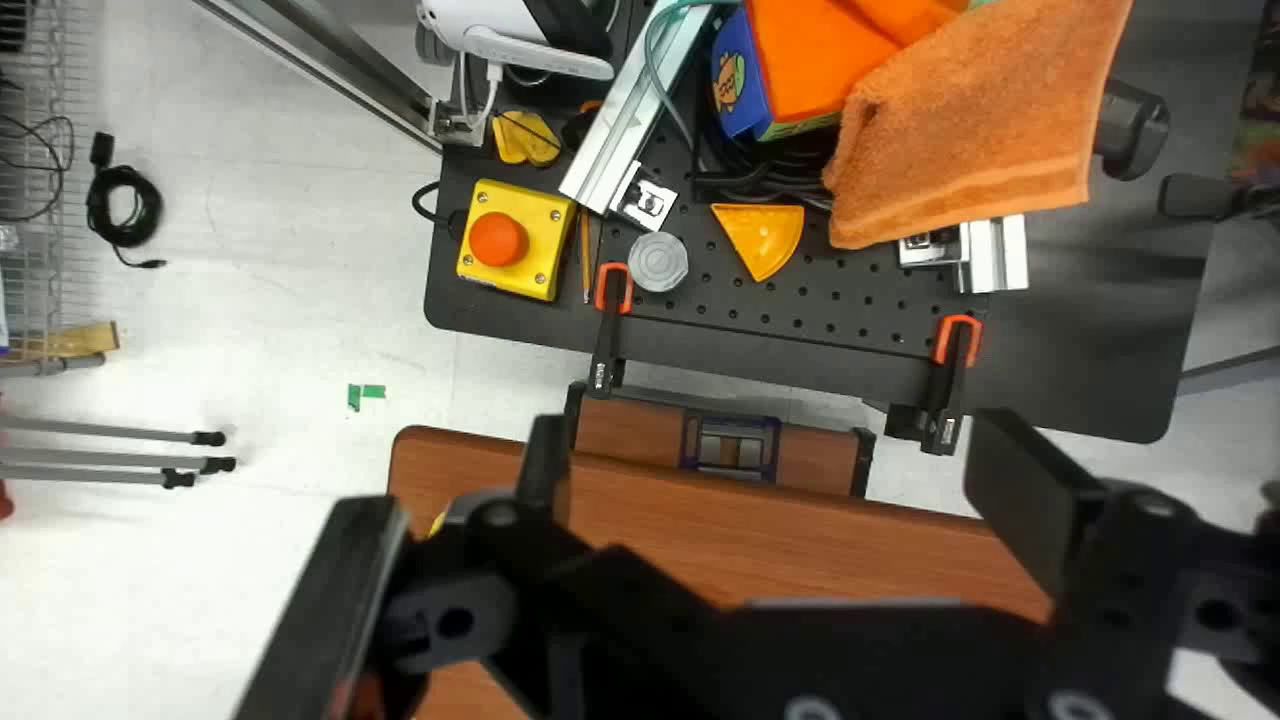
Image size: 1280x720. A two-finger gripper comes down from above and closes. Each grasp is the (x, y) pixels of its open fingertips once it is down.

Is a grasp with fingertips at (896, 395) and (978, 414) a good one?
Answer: Yes

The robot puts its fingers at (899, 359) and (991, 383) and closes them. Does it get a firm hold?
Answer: Yes

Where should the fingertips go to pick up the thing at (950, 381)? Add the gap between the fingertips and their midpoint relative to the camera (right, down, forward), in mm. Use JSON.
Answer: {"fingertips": [[908, 378], [974, 385]], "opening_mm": 50, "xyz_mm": [232, 15, 568]}

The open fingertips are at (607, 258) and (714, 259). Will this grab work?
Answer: Yes

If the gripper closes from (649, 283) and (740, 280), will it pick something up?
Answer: No

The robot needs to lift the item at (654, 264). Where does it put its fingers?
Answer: [[633, 227], [687, 291]]

